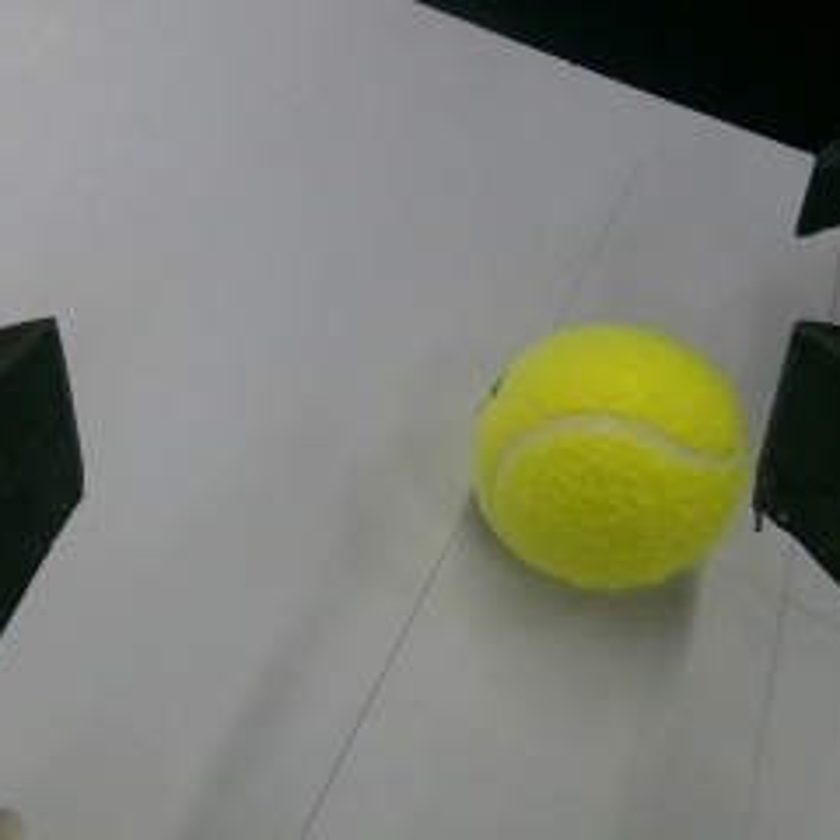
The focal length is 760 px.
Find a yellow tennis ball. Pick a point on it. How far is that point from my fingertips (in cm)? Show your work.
Where the fingertips would meet: at (403, 387), depth ≈ 10.8 cm
Yellow tennis ball: at (610, 446), depth ≈ 16.5 cm
Forward = object depth - fingertip depth = 16.5 - 10.8 = 5.7 cm
Right of the fingertips ≈ 4.8 cm
Down from the fingertips ≈ 1.0 cm
Total distance = √(forward² + right² + down²) = √(5.7² + 4.8² + 1.0²) = 7.5 cm
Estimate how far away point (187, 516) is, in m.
0.205
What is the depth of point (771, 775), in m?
0.187
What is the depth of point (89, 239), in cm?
26.1
